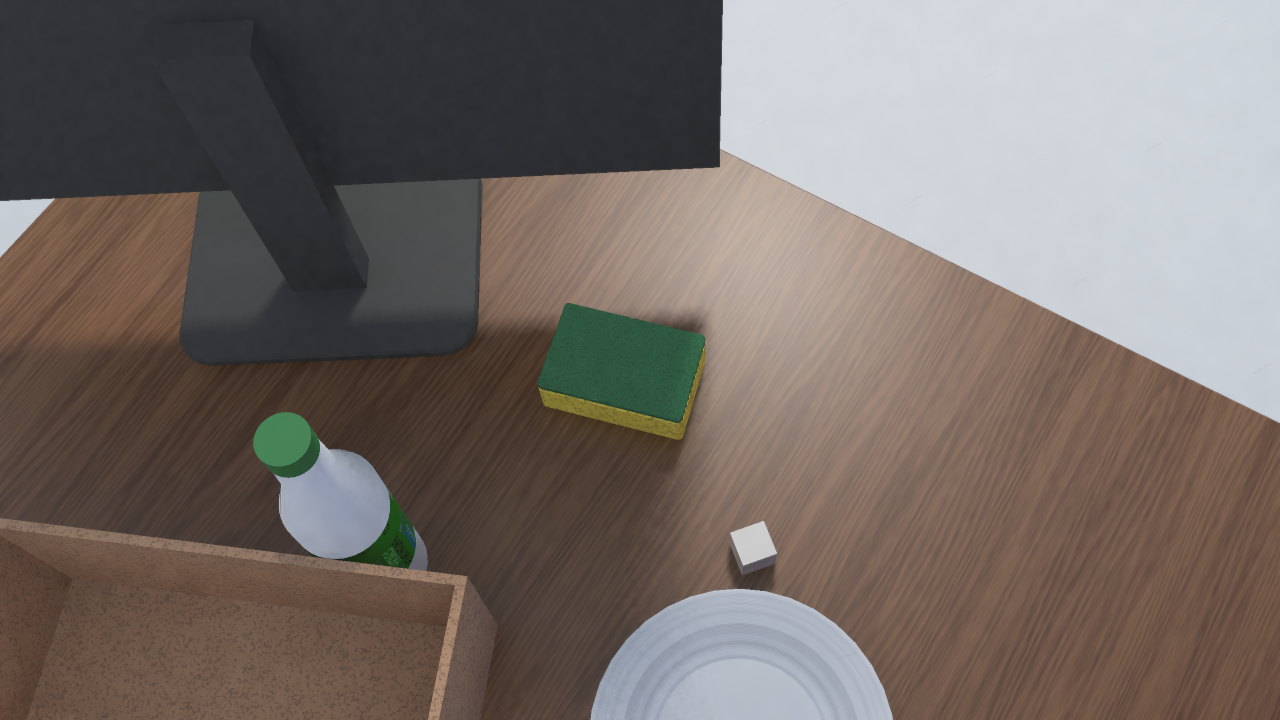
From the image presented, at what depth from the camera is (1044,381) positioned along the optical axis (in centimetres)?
90.3

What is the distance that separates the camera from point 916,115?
177.5 centimetres

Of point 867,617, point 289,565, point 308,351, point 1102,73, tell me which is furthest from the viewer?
point 1102,73

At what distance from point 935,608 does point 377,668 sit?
0.367 metres

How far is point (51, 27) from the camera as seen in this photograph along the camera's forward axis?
0.718 metres

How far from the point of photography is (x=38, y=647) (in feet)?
2.747

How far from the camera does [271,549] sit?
2.874ft

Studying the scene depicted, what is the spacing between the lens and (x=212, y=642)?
2.781 ft

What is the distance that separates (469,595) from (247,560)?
13.2 cm

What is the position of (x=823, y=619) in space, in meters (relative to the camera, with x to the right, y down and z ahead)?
(0.117, 0.165, 0.814)

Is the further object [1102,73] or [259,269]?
[1102,73]

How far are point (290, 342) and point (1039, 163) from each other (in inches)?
45.56

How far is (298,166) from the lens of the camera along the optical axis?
802mm

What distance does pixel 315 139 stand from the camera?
0.821m

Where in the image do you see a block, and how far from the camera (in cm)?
[753, 548], 83.7 cm

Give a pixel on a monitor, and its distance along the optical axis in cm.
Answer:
(345, 123), 80.6 cm

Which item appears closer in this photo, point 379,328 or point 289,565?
point 289,565

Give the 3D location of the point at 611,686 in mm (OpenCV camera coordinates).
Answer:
(-18, 205, 805)

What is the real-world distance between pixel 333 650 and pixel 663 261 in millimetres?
363
